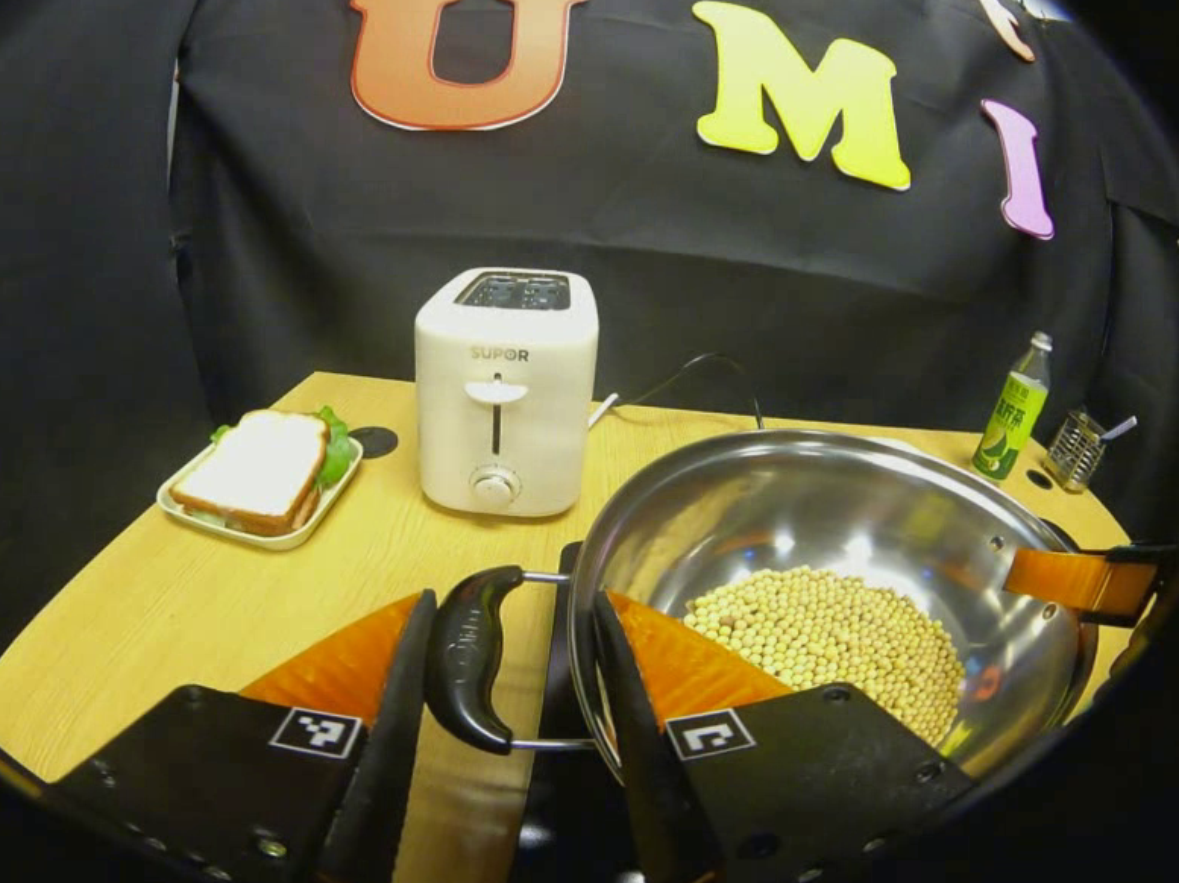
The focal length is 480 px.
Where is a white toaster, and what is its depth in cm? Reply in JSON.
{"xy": [509, 323], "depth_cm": 28.7}
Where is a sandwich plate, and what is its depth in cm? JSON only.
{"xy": [191, 518], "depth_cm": 26.1}
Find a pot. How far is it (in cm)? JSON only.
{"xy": [771, 498], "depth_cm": 21.8}
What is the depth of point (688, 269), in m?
0.550
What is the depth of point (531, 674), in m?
0.206
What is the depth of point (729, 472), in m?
0.214
